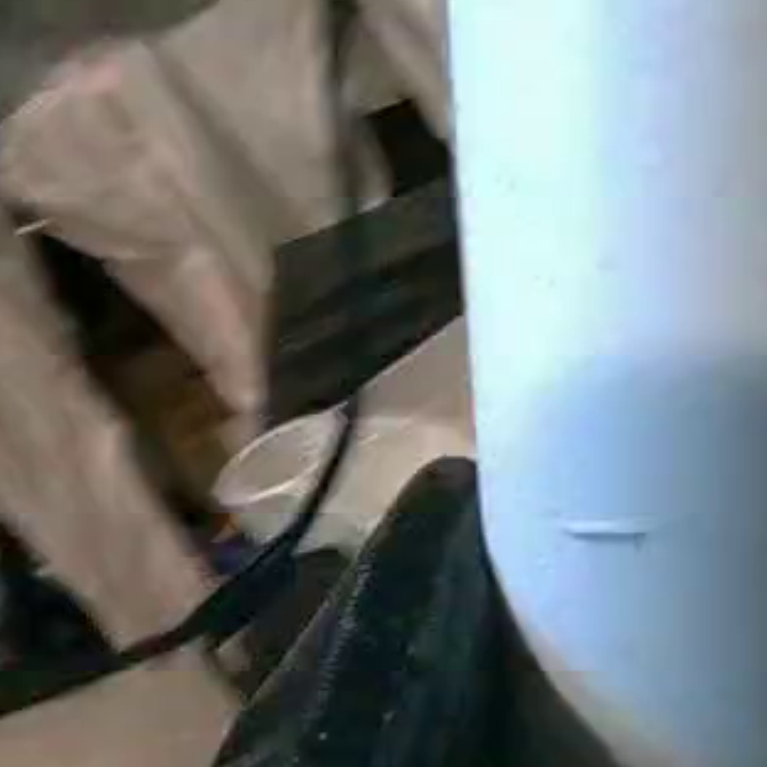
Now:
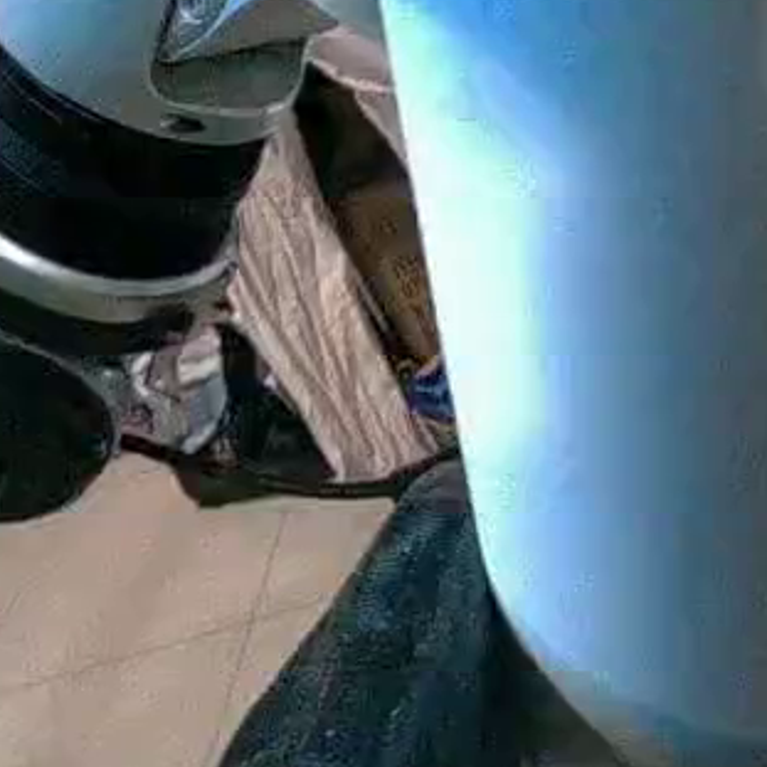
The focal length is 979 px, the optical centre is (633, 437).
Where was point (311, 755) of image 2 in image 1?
on the gripper
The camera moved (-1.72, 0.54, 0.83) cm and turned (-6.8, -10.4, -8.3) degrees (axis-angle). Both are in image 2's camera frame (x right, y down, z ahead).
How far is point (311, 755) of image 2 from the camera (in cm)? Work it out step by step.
In image 1: it moves with the camera, so can't triangulate
Depth: about 6.4 cm
